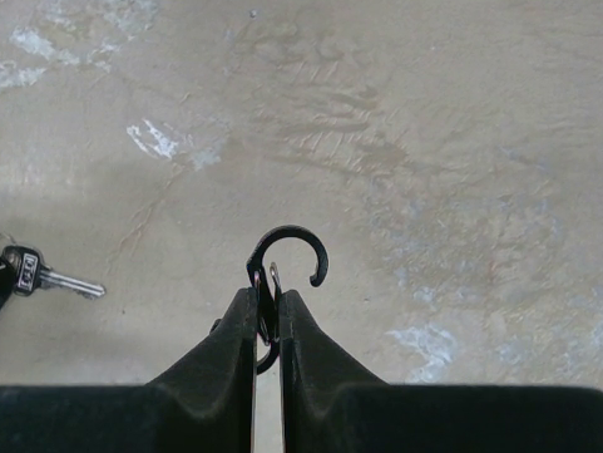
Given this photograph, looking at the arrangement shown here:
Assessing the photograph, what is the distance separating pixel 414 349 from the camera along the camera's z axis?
0.769 feet

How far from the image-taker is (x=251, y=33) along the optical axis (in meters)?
0.224

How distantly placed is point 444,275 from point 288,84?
113 millimetres

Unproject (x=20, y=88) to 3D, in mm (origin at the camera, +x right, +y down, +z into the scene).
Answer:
(-132, -65, 225)

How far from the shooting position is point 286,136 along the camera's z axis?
0.746 ft

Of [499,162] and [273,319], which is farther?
[499,162]

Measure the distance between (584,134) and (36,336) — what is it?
0.275 m

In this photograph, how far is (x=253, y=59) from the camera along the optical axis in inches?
8.85

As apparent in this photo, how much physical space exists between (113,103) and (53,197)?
2.10 inches

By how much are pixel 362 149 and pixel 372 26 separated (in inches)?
2.13

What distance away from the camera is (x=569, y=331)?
0.234 m

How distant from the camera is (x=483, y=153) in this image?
228 mm

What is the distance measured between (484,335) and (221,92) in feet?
0.547

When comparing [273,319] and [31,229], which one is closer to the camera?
[273,319]

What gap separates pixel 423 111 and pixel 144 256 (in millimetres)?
145

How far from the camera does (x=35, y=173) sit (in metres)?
0.228

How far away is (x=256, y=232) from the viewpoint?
9.07 inches

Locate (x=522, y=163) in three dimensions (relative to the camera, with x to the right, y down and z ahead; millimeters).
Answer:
(99, -28, 229)

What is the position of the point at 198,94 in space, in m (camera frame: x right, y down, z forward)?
(-0.047, -0.060, 0.226)

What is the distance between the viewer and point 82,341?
0.233 metres

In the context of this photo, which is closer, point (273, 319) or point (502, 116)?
point (273, 319)
